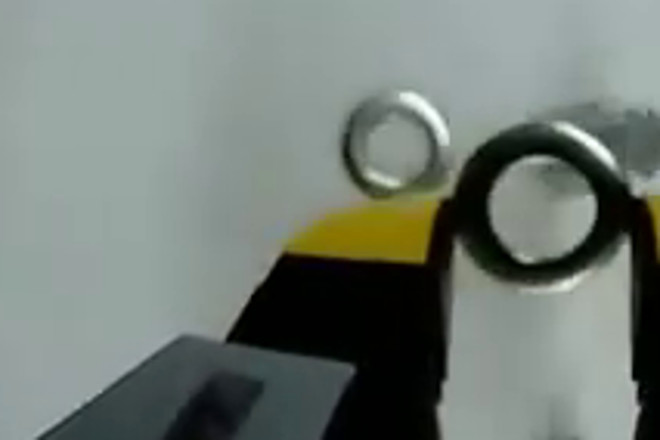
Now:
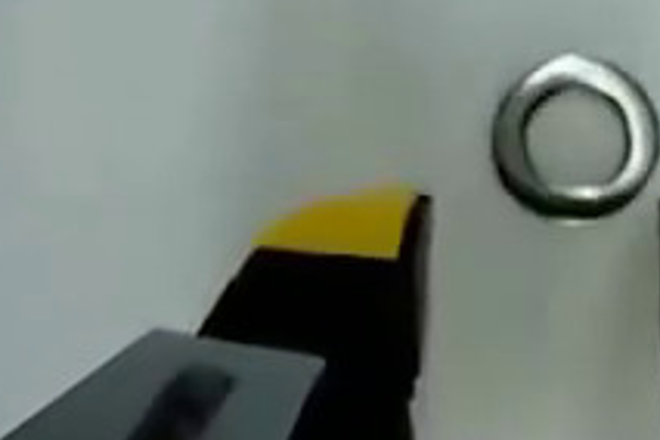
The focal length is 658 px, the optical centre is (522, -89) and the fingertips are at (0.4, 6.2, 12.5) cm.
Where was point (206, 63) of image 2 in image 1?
[179, 91]
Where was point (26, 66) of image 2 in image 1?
[26, 77]
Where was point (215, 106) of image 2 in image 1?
[187, 128]
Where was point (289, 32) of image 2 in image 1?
[244, 71]
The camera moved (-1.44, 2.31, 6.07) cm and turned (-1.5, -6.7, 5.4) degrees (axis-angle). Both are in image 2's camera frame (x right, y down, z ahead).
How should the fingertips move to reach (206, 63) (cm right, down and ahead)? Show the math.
Same point in image 1: (179, 91)
Lens distortion: too large to triangulate
Depth by eye ≈ 13.7 cm
Right of the camera ≈ -7.3 cm
Down from the camera ≈ 3.5 cm
From the fingertips = (right, down, depth) - fingertips = (-7.3, 3.5, 13.7) - (0.4, 6.2, 12.5) = (-7.7, -2.7, 1.2) cm
Is that point where the fingertips would close? no
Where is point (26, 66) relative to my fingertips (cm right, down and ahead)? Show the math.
Same point in image 1: (26, 77)
Lens distortion: too large to triangulate
Depth by eye ≈ 13.5 cm
Right of the camera ≈ -13.2 cm
Down from the camera ≈ 4.1 cm
From the fingertips = (right, down, depth) - fingertips = (-13.2, 4.1, 13.5) - (0.4, 6.2, 12.5) = (-13.6, -2.1, 1.0) cm
Is that point where the fingertips would close? no
